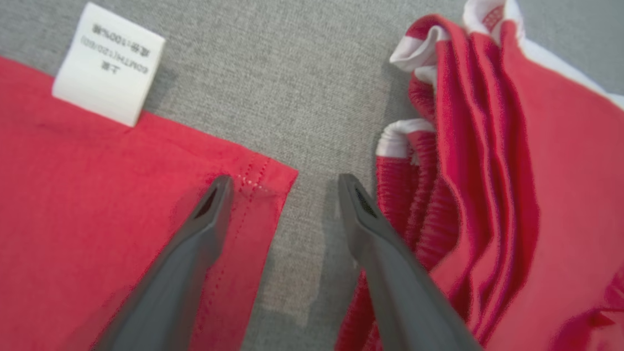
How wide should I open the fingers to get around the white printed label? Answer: About 2.6 centimeters.
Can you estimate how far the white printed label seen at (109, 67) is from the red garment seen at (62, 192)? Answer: About 4.4 centimeters.
